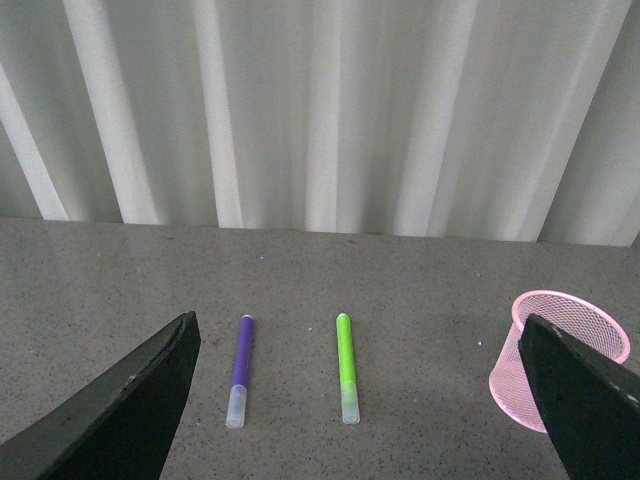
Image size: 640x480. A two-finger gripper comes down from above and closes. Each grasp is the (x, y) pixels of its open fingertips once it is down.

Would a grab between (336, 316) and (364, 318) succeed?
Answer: No

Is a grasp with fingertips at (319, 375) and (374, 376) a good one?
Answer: Yes

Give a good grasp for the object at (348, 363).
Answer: [[328, 365], [363, 365]]

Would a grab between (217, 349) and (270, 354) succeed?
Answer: Yes

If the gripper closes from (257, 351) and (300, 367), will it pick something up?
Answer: No

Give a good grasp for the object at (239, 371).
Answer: [[225, 365], [260, 364]]

